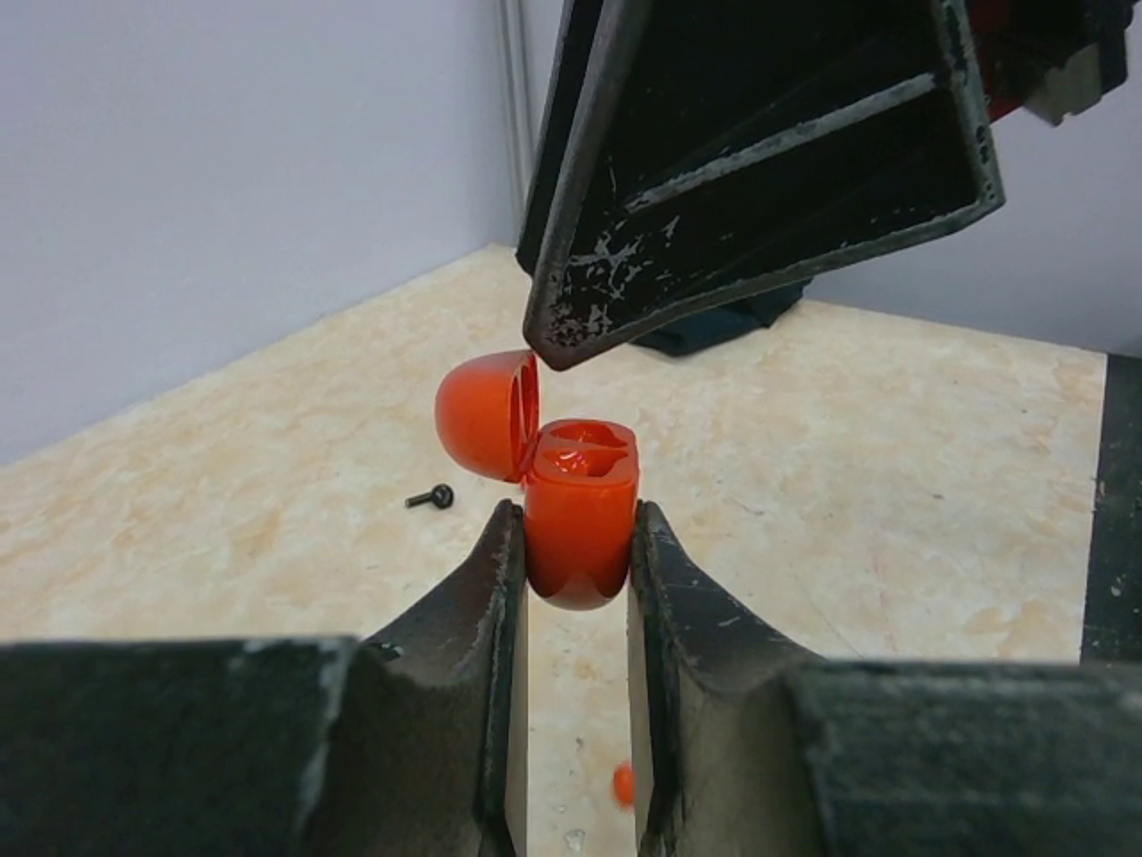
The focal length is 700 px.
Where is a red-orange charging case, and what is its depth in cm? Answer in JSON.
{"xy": [577, 465], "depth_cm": 12.8}
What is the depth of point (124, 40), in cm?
53.0
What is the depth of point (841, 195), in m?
0.112
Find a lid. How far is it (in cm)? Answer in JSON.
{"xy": [489, 397], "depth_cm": 12.0}
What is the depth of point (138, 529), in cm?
46.6
